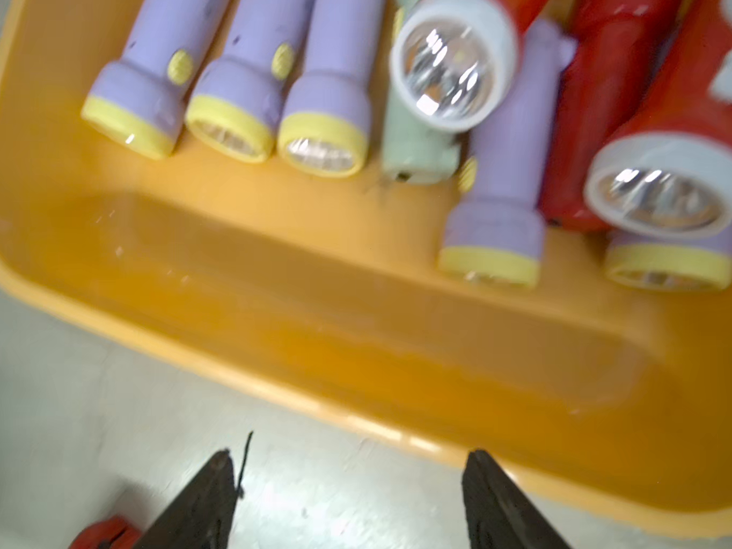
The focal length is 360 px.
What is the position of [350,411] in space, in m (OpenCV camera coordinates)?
(-0.006, 0.049, 0.139)

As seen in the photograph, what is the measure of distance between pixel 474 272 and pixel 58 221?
223 millimetres

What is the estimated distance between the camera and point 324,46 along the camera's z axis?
0.588 feet

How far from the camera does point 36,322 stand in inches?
9.00

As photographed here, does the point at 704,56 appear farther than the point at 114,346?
No

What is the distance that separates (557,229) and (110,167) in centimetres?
27.1

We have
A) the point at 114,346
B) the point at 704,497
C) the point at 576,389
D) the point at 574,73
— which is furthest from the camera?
the point at 114,346

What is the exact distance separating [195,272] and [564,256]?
21.4 cm

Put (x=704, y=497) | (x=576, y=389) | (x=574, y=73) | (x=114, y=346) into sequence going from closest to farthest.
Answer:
(x=704, y=497), (x=574, y=73), (x=576, y=389), (x=114, y=346)

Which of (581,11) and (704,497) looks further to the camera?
(581,11)

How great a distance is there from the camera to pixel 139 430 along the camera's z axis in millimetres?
219

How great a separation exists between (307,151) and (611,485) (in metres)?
0.18

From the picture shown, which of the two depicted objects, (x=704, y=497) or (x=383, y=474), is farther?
(x=383, y=474)

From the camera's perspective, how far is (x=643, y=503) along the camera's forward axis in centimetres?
13.0

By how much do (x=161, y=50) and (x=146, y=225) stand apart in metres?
0.09

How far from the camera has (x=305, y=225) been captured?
8.48 inches

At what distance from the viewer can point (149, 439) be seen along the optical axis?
21.9cm

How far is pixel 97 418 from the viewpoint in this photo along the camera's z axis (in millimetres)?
222

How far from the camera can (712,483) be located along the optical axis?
137 mm

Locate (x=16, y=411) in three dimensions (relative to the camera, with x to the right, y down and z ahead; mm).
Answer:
(-229, 83, 226)

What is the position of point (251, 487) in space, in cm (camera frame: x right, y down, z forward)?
(-6.8, 11.7, 21.3)

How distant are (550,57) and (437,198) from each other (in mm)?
81

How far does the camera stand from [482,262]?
0.16 m
